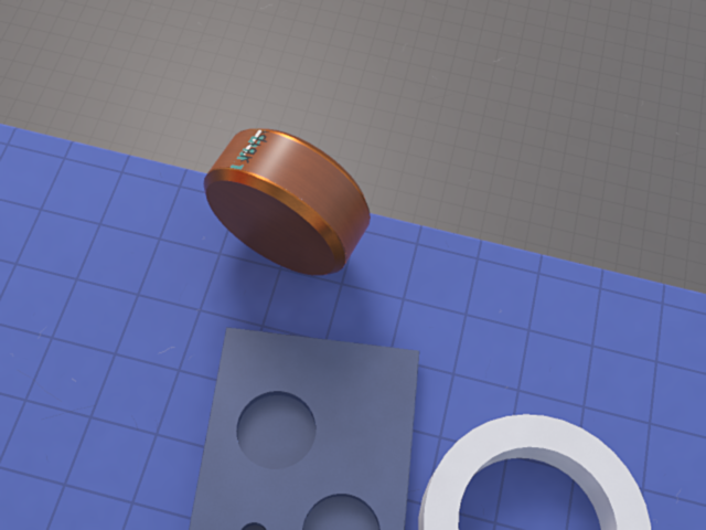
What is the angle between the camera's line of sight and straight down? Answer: 25°
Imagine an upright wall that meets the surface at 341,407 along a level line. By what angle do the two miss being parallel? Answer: 90°
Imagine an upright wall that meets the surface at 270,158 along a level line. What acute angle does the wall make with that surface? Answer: 81°
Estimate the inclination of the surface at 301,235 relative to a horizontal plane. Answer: 90°
